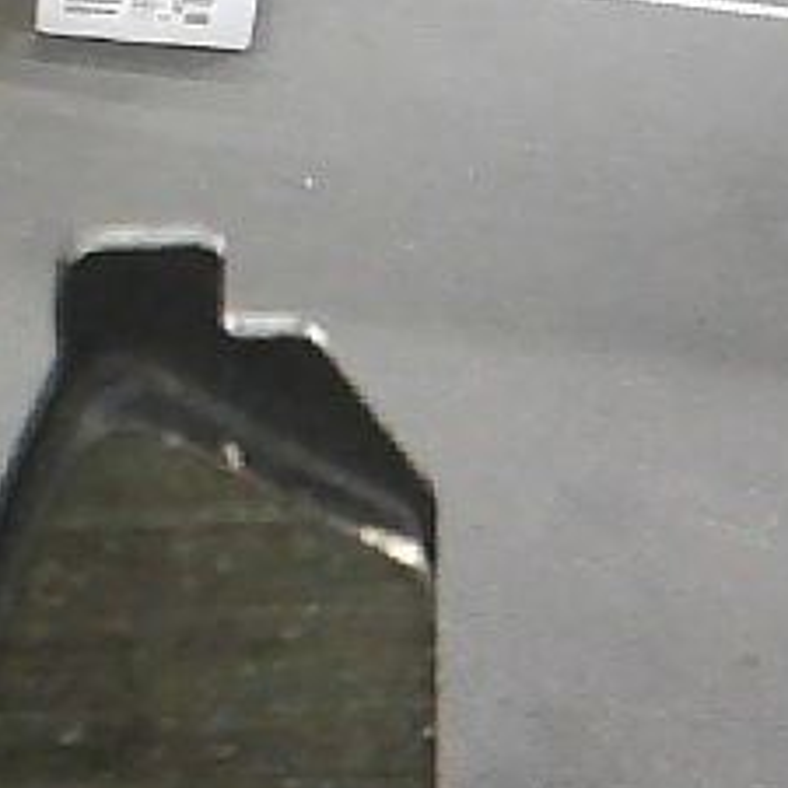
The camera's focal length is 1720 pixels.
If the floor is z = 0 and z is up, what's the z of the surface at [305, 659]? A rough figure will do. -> Its height is 0.27 metres.
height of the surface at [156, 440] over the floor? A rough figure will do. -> It's 0.28 metres up.
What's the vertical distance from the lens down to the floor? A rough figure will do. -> The camera is at 0.34 metres.
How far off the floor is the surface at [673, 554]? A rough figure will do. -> Its height is 0.00 metres.
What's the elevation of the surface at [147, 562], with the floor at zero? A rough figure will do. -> Its height is 0.27 metres.
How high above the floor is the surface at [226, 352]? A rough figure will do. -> It's 0.29 metres up.
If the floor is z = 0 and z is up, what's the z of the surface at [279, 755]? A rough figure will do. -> Its height is 0.26 metres.
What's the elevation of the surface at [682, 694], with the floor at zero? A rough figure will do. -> It's 0.00 metres up.
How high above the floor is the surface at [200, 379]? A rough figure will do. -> Its height is 0.28 metres.
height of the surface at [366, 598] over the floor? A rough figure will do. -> Its height is 0.27 metres.
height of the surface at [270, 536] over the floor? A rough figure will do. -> It's 0.27 metres up.
